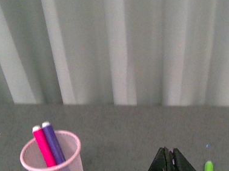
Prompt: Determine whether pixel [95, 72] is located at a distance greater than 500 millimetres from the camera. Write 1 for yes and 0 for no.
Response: 1

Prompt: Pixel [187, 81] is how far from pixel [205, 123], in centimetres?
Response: about 12.3 centimetres

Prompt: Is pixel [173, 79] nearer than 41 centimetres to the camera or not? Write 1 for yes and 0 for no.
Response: 0

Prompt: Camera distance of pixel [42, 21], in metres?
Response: about 0.632 metres

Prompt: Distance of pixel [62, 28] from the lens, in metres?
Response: about 0.575 metres

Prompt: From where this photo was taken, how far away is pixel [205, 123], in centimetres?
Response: about 55.2 centimetres

